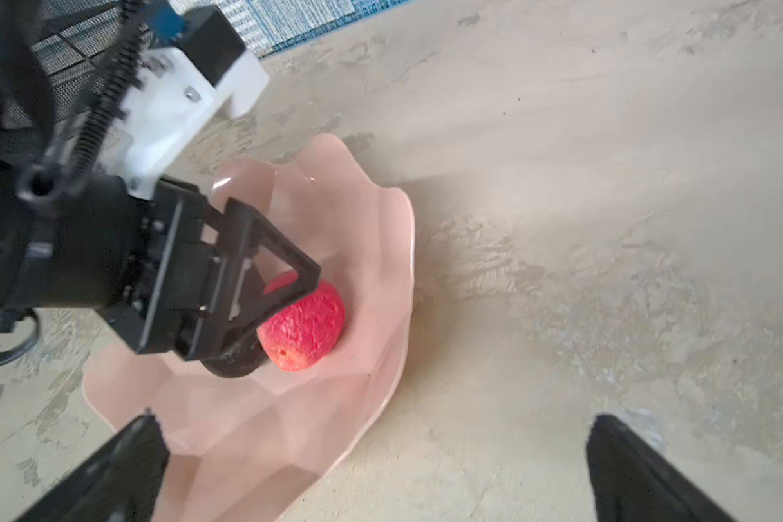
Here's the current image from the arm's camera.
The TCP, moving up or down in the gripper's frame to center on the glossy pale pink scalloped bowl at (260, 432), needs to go 6.6 inches down.
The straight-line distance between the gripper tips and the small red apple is 6.9 inches.
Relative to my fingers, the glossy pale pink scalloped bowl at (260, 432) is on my left.
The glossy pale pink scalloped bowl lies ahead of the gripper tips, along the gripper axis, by 5.0 inches.
